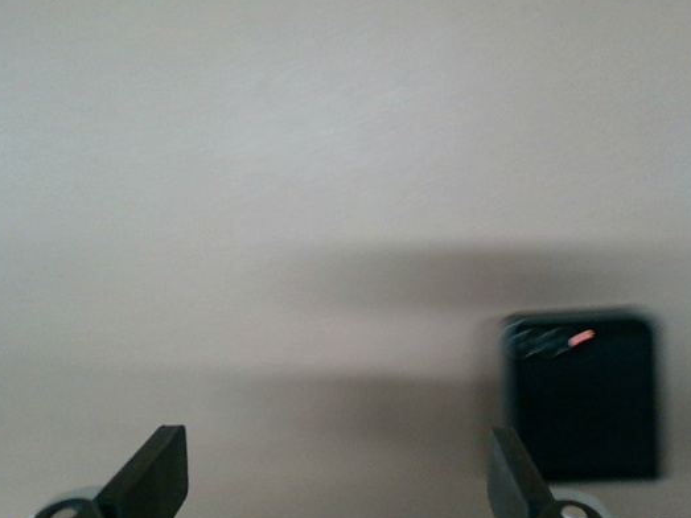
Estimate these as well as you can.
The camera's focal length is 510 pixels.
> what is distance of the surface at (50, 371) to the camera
around 286 millimetres
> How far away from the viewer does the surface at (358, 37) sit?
around 240 millimetres
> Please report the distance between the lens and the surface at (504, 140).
around 238 millimetres
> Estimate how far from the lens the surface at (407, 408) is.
around 262 millimetres
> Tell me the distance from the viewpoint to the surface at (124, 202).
around 267 millimetres
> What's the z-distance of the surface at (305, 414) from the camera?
around 269 millimetres
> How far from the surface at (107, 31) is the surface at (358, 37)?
around 126 millimetres
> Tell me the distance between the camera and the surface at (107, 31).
around 256 millimetres
